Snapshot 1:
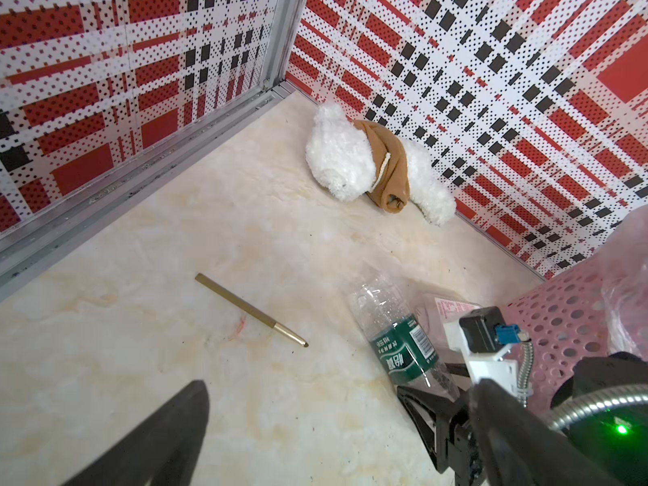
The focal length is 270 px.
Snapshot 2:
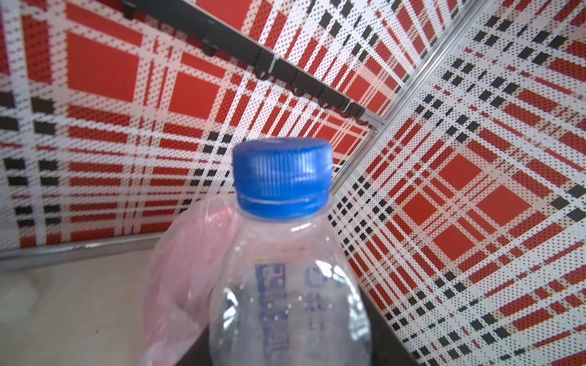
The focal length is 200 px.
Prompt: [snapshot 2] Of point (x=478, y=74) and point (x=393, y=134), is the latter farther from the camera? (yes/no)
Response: Yes.

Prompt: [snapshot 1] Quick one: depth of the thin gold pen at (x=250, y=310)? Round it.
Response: 31 cm.

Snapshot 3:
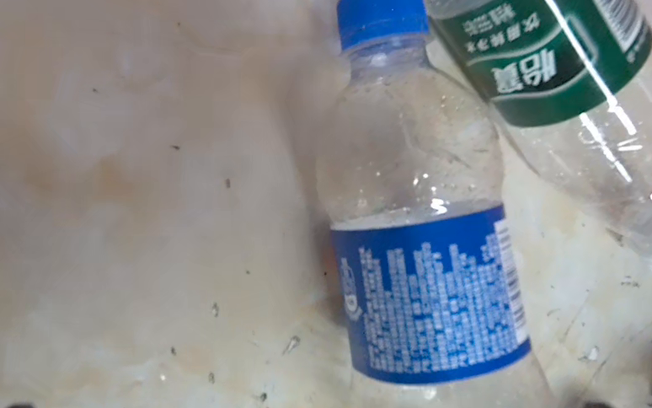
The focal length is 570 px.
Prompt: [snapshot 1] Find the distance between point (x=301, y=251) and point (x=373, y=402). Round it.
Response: 20 cm.

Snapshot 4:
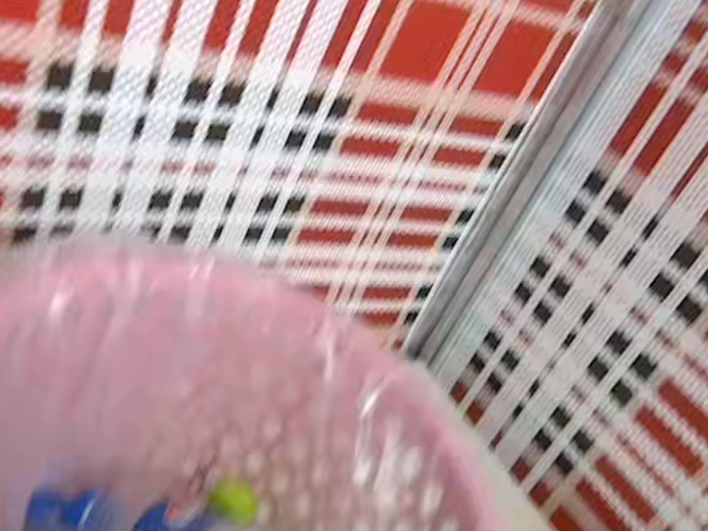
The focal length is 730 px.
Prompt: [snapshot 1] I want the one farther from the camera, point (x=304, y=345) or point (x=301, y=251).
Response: Point (x=301, y=251).

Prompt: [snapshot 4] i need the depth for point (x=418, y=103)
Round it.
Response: 69 cm.

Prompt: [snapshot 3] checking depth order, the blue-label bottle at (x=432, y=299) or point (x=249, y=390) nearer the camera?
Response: The blue-label bottle at (x=432, y=299).

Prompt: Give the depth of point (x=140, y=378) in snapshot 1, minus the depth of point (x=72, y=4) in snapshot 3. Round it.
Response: 9 cm.

